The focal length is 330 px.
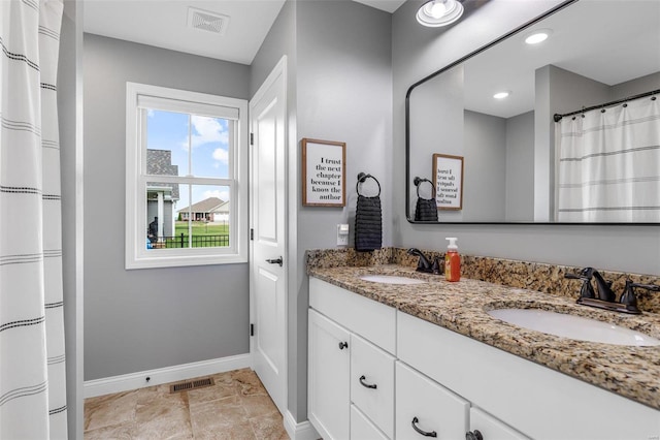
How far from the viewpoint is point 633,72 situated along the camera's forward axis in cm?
104

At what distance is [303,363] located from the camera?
6.01ft

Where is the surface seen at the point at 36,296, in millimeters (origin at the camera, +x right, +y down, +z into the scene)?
(-755, 198, 857)

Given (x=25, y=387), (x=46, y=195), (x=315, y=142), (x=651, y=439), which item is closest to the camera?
(x=651, y=439)

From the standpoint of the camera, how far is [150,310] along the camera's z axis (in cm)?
244

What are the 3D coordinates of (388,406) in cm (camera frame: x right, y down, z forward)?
(21, 66, 118)

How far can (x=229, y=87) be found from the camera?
2.69 metres

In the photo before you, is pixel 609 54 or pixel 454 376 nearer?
pixel 454 376

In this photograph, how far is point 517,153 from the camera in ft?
4.52

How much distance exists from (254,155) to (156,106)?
31.0 inches

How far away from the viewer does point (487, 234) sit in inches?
60.3

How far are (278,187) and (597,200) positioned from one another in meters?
1.53

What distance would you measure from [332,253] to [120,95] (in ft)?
6.22

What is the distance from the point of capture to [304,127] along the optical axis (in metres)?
1.80

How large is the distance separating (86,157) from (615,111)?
2.82 meters

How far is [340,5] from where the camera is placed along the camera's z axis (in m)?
1.92

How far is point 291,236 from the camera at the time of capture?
1860 mm

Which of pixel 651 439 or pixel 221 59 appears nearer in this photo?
pixel 651 439

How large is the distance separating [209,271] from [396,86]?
6.27 ft

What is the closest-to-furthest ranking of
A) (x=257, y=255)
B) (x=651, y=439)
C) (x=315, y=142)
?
1. (x=651, y=439)
2. (x=315, y=142)
3. (x=257, y=255)

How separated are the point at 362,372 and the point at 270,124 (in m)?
1.63

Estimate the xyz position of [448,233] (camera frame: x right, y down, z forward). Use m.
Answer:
(0.61, 0.07, 1.73)
